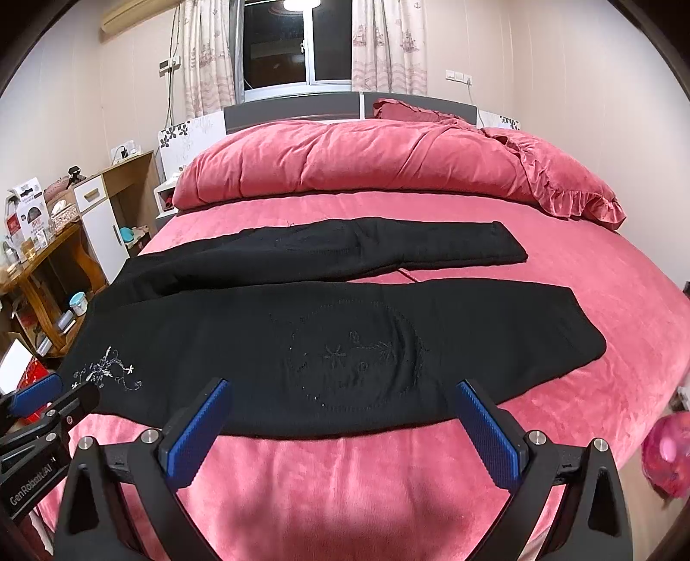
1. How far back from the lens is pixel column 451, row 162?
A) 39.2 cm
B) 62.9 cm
B
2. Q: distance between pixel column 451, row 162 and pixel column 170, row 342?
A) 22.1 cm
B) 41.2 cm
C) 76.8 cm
C
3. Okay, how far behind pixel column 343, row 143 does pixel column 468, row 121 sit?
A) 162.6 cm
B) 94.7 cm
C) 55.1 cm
B
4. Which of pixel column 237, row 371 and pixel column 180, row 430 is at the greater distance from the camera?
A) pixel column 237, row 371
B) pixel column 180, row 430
A
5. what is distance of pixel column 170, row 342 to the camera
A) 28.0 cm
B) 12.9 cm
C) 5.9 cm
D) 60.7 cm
A
